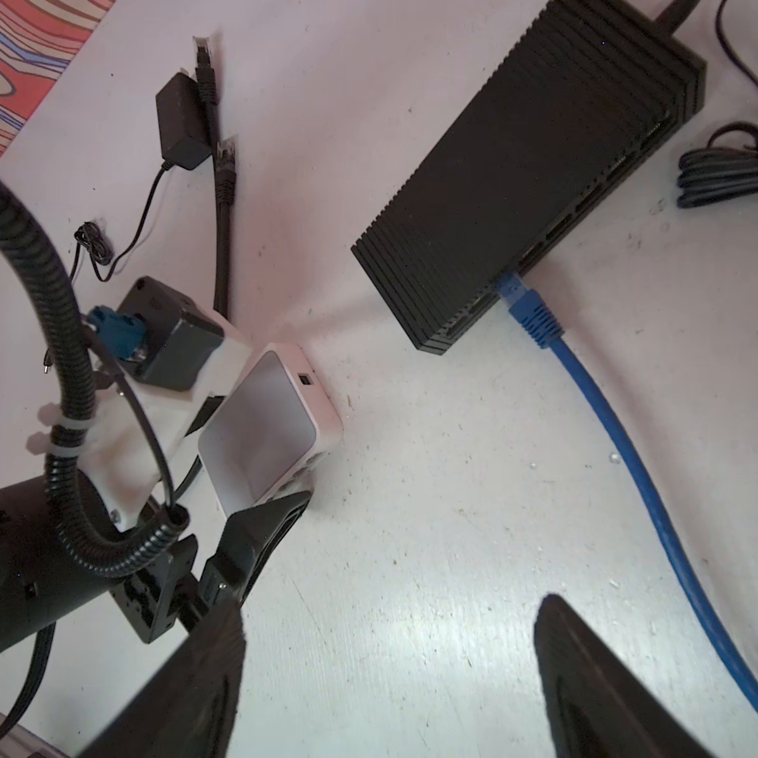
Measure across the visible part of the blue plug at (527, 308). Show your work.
Actual size ~ 3.4 cm
Edges: (501, 278), (555, 339)
Apparent size = sqrt((555 - 501)**2 + (339 - 278)**2) = 81 px
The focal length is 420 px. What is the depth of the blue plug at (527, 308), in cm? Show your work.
Distance from the camera = focal length * actual size / apparent size = 420 * 3.4 / 81 = 17.6 cm
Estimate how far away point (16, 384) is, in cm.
54.8
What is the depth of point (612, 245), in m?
0.180
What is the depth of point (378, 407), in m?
0.244
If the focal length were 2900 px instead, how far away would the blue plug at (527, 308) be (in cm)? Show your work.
Distance from the camera = focal length * actual size / apparent size = 2900 * 3.4 / 81 = 121.7 cm
